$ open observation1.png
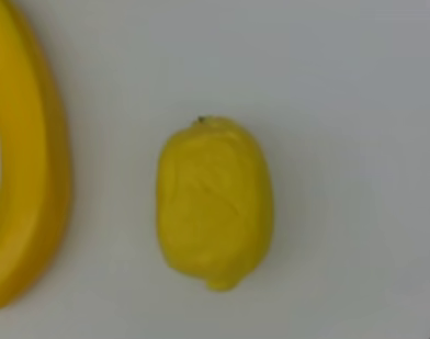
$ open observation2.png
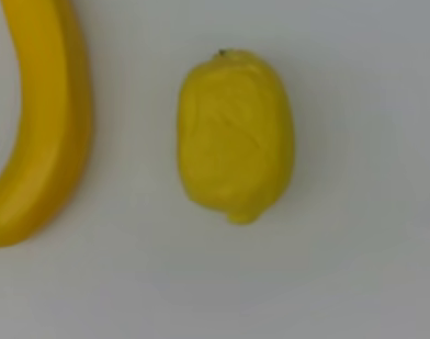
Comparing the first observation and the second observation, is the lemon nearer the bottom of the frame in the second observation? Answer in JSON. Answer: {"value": "no"}
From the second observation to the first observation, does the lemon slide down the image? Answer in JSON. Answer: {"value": "yes"}
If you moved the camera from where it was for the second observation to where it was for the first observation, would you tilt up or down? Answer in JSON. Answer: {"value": "up"}
